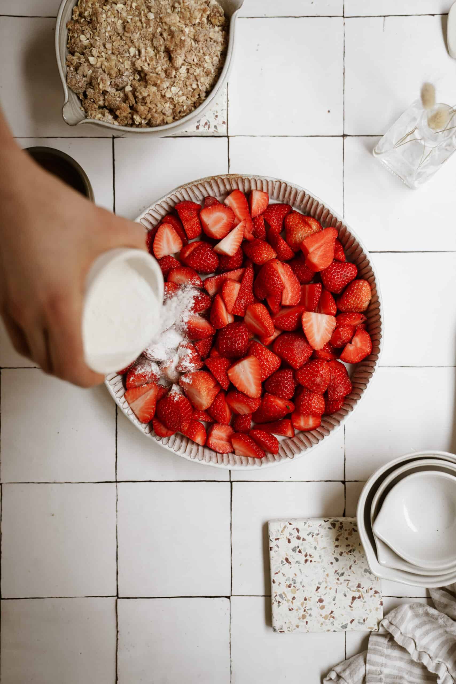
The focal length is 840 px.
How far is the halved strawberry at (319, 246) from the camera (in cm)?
68.0
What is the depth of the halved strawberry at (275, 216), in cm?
69.4
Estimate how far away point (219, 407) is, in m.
0.70
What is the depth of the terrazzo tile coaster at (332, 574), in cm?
73.1
